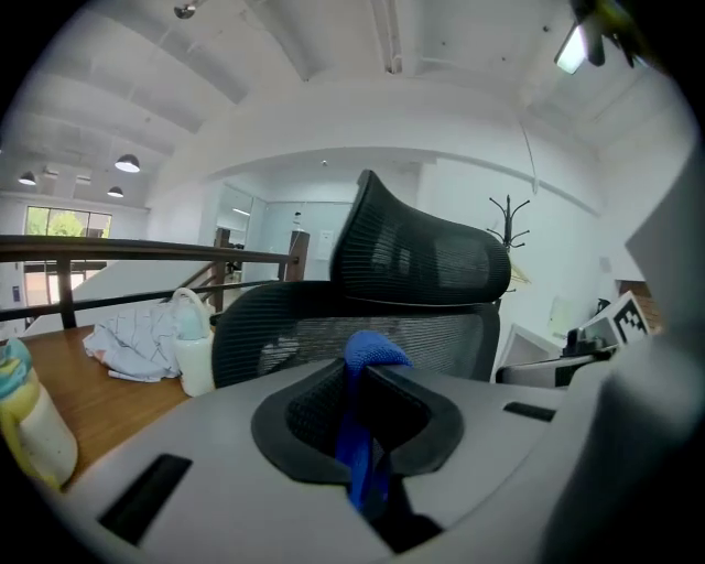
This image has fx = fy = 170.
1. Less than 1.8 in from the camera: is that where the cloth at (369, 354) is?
no
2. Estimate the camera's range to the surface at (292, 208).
148.4 in
